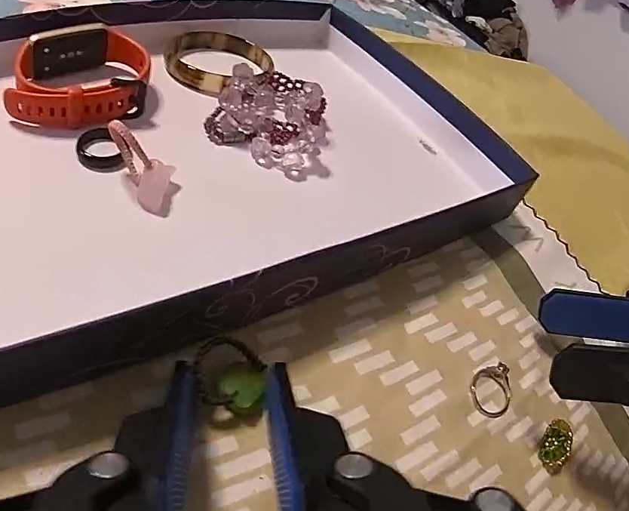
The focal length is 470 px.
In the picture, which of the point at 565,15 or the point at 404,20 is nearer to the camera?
the point at 404,20

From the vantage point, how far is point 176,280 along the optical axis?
14.7 cm

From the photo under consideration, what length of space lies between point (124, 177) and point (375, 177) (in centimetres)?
11.6

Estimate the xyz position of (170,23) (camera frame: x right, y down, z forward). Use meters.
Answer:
(-0.078, -0.135, 0.236)

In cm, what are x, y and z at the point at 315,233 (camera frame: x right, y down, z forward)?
(0.1, -0.9, 18.2)

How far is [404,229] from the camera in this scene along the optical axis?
0.512 feet

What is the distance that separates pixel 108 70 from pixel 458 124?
196mm

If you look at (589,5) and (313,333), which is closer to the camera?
(313,333)

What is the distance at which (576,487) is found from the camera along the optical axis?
14.6cm

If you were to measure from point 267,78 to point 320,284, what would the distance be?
12.6 centimetres

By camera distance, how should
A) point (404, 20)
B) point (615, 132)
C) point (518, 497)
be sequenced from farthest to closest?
point (404, 20)
point (615, 132)
point (518, 497)

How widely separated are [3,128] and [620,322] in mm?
278

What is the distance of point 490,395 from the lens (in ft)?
0.530

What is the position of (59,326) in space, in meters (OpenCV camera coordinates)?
(-0.075, 0.021, 0.121)

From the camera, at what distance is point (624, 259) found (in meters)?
0.270

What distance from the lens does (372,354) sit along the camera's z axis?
15.6cm

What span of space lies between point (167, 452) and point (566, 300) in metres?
0.165

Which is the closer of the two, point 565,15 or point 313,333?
point 313,333

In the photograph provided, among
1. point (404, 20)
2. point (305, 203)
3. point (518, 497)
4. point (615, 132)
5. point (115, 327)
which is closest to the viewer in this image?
point (115, 327)

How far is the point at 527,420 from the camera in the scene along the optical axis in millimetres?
160

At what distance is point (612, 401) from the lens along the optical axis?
12.7 centimetres

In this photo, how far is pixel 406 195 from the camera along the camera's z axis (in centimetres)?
22.1

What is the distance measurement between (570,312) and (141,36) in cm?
25.6
